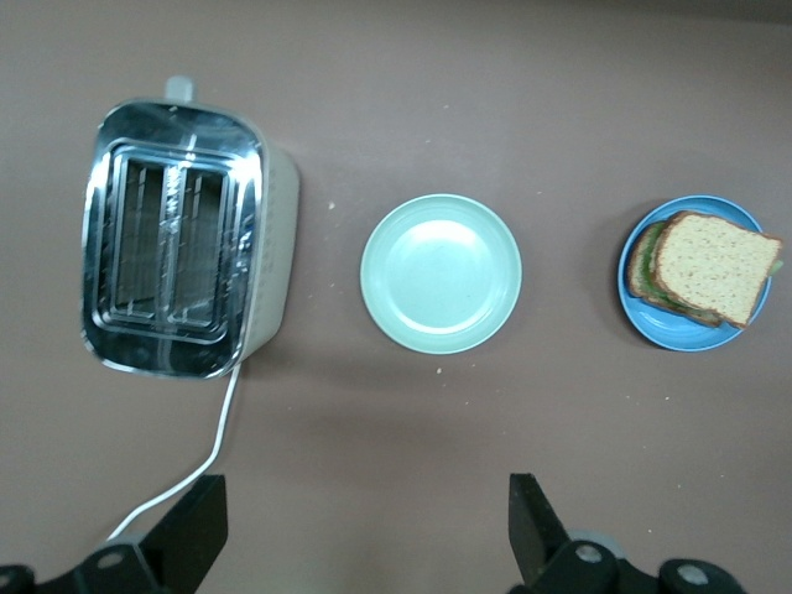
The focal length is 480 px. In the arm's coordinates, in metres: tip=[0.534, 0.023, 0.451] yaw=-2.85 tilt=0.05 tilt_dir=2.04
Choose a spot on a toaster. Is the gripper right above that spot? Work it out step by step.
Toaster: at (191, 219)
Spot straight below the gripper: (388, 302)
Offset right in the image ≈ -0.177 m
Offset up in the image ≈ 0.102 m
Image right, in the arm's axes = (cos(yaw), sin(yaw)) = (cos(-2.85), sin(-2.85)) = (-0.958, -0.287)
Image up, in the arm's axes = (-sin(yaw), cos(yaw)) = (0.287, -0.958)
Move = offset right × image right + offset up × image up = -0.177 × (-0.958, -0.287) + 0.102 × (0.287, -0.958) = (0.199, -0.047) m
Target = tip + move = (0.534, 0.023) + (0.199, -0.047) = (0.733, -0.024) m
Length of the move = √(0.199² + (-0.047)²) = 0.204 m
Lined up (within 0.02 m)? 0.204 ≥ 0.02, so no
